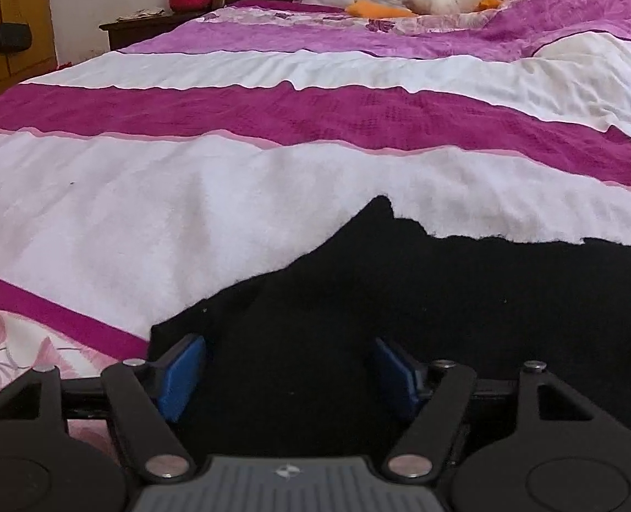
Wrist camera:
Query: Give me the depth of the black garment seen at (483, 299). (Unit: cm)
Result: Depth: 16.5 centimeters.
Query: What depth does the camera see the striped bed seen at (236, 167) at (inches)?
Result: That's 10.6 inches.
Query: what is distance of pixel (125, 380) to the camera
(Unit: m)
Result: Approximately 0.087 meters.
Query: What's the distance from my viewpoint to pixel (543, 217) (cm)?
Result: Depth: 22.8 centimeters.
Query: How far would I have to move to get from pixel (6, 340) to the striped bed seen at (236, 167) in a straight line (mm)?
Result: Roughly 182 millimeters.
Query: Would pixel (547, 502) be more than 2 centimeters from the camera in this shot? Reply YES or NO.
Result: YES.
